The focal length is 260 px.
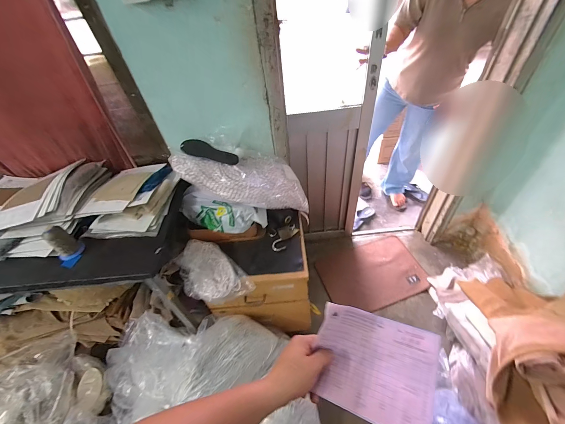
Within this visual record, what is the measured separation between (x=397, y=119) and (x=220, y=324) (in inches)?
62.23

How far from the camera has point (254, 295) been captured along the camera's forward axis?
3.047 feet

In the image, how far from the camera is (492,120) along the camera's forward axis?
1013 millimetres

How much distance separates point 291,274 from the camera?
87.7 cm

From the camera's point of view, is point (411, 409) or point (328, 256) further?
point (328, 256)

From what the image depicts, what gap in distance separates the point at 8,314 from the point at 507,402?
1710mm

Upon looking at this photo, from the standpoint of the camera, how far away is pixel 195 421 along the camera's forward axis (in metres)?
0.32

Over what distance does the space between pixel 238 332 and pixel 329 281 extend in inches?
24.84

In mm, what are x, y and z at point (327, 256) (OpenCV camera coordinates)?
(262, 258, 1504)

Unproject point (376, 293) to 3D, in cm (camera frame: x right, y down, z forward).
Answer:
(49.7, 43.1, 137.4)

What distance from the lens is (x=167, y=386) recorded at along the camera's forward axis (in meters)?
0.89

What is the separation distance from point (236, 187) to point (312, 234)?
2.508ft

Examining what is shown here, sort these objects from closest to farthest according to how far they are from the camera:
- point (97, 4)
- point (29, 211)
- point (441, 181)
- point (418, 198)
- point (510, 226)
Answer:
point (97, 4) → point (29, 211) → point (510, 226) → point (441, 181) → point (418, 198)

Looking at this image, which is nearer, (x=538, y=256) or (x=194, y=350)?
(x=194, y=350)

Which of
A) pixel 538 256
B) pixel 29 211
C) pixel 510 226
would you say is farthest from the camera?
pixel 510 226

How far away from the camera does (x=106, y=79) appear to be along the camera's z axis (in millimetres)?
874

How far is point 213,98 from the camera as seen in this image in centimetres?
89.2

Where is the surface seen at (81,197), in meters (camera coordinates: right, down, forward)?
(-0.674, -0.050, 0.875)

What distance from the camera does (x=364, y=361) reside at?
41.7 cm

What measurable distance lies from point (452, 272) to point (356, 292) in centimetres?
48.5

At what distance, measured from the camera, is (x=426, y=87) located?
1.20 m

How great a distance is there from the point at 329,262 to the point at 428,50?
109.6 centimetres

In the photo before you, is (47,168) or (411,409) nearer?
(411,409)
